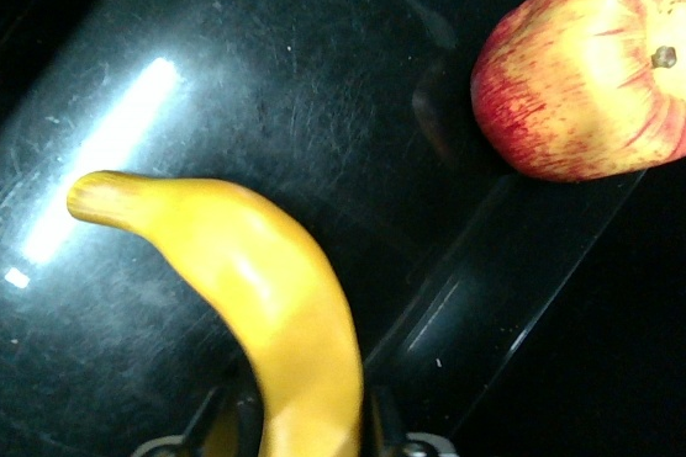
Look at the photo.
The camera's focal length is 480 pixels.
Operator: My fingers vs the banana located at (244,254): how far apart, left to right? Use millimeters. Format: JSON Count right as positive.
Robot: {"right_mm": -16}
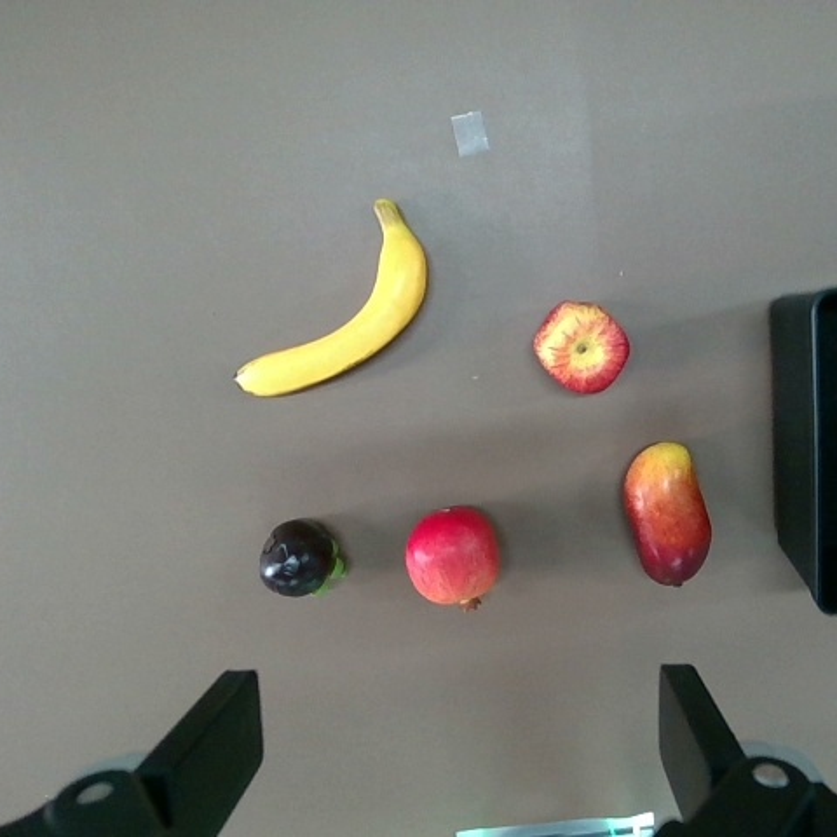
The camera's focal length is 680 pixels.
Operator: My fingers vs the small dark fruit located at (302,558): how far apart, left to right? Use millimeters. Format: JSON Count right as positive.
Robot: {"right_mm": -157}
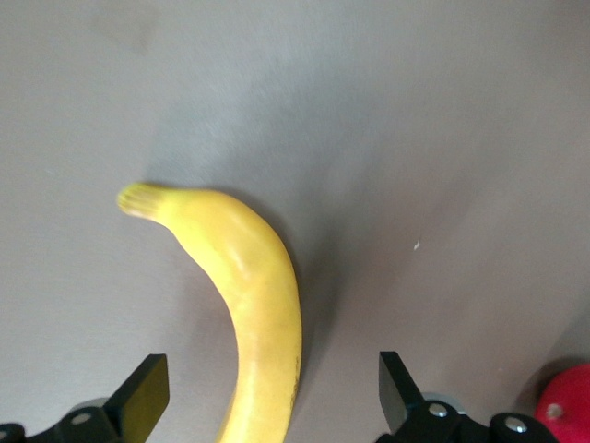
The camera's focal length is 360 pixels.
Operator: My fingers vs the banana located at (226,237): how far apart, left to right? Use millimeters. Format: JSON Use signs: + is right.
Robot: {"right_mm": -23}
